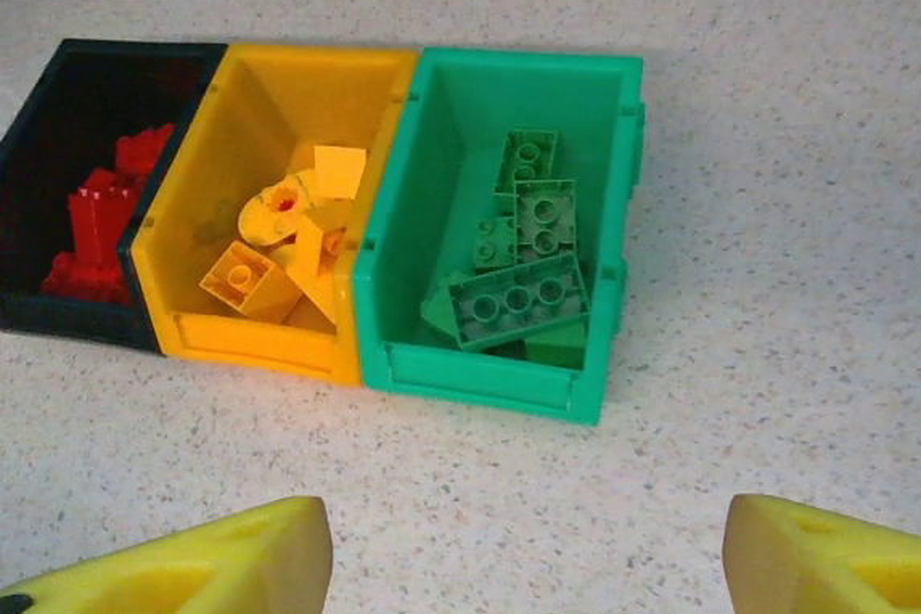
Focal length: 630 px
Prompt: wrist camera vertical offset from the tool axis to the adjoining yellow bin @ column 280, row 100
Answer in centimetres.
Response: 1.0 cm up

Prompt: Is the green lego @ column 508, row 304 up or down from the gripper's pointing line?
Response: down

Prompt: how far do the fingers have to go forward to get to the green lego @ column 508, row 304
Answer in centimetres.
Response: 19.9 cm

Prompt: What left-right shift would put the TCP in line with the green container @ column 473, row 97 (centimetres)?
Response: 2.7 cm left

